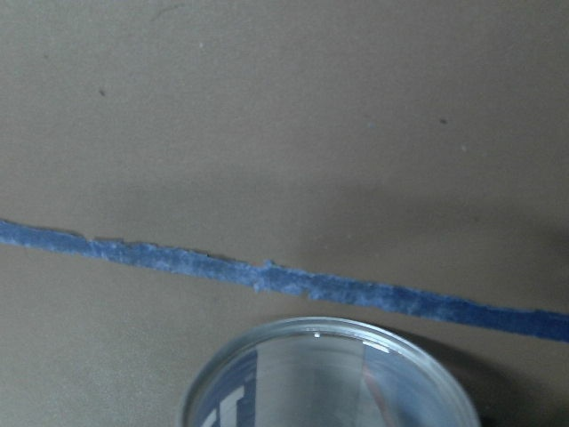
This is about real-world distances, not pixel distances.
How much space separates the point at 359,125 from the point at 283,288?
61 mm

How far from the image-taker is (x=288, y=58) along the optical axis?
121mm

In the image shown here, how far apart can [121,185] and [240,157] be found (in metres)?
0.046

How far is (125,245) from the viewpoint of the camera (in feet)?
0.500

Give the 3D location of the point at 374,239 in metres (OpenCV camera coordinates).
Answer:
(0.029, 0.008, 0.132)

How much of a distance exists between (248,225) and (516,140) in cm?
8.4

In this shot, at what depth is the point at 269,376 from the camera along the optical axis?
0.154 metres

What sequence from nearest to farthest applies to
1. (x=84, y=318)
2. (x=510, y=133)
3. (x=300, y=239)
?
(x=510, y=133), (x=300, y=239), (x=84, y=318)

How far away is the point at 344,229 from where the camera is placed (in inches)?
5.24

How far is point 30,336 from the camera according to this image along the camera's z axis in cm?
17.7

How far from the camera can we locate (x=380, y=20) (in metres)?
0.113

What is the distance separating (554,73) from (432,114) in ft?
0.104

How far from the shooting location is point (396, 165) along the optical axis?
124mm

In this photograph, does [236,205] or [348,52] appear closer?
[348,52]

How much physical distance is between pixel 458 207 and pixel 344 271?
0.041 meters

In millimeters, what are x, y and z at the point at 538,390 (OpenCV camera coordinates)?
(84, 58, 136)

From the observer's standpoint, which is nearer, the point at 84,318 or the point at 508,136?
the point at 508,136

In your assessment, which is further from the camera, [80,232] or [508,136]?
[80,232]

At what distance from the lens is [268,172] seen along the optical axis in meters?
0.133

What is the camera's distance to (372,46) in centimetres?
11.6

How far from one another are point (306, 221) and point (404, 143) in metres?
0.039

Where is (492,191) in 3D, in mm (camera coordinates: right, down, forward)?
(61, -7, 120)

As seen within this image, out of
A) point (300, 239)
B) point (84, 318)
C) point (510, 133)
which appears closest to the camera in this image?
point (510, 133)
